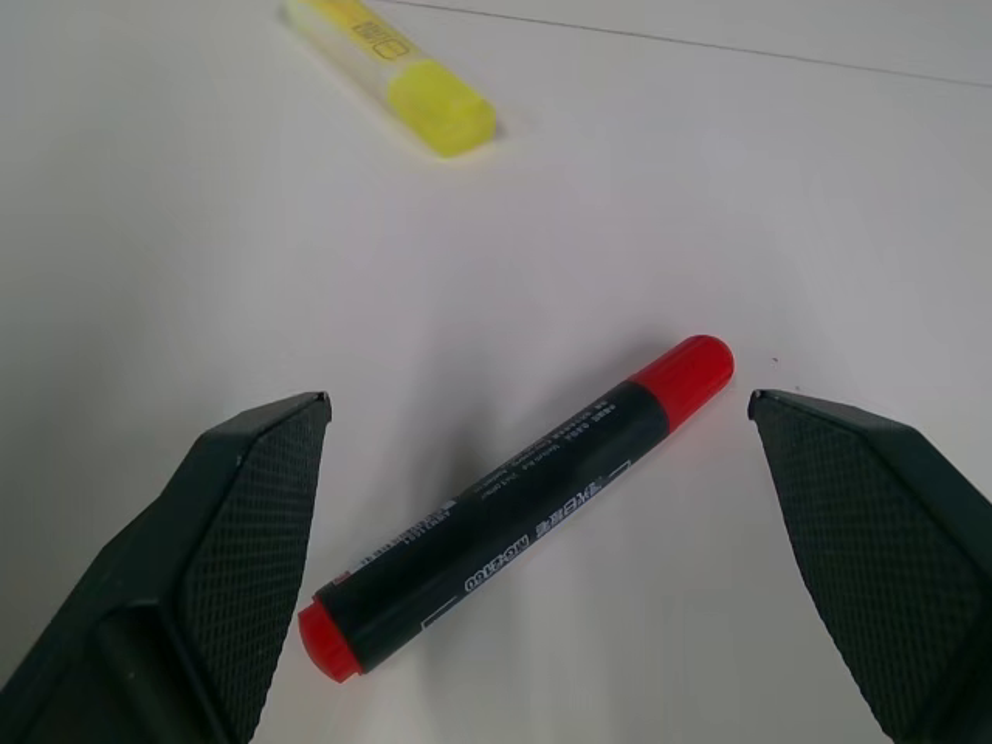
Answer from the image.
Prompt: Width across the red marker near <518, 504>, please.
Response: 17 mm

Prompt: please estimate depth for the red marker near <518, 504>
Response: 132 mm

